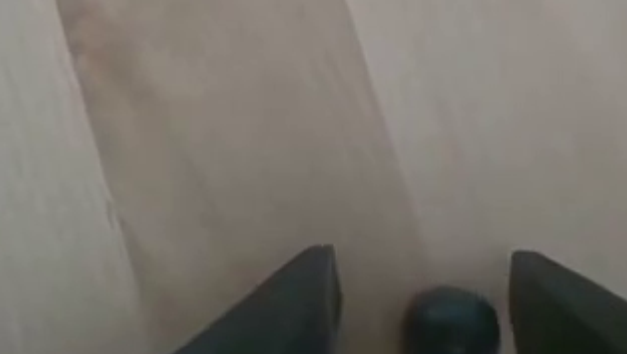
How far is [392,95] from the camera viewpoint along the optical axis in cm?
10.8

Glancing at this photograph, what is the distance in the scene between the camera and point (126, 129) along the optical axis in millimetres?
105

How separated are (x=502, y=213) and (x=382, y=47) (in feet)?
0.11

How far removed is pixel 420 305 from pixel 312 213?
0.075ft

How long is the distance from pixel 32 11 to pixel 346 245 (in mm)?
62

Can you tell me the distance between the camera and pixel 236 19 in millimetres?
108

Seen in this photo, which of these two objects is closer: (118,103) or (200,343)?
(200,343)

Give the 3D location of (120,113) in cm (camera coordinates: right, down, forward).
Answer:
(-3.0, -1.0, 10.5)

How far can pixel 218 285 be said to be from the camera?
0.10 meters

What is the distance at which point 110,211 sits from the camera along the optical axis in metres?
0.10

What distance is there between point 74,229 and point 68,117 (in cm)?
1.8

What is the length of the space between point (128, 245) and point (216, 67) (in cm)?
3.2

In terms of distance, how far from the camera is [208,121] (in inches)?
4.16

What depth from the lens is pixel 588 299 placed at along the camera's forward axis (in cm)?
8.6

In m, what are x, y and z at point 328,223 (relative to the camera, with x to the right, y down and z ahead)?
(0.003, 0.007, 0.105)

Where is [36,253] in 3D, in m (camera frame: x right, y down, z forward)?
(-0.042, 0.012, 0.102)

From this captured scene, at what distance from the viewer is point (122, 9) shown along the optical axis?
107mm

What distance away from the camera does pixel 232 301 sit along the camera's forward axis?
0.10 metres
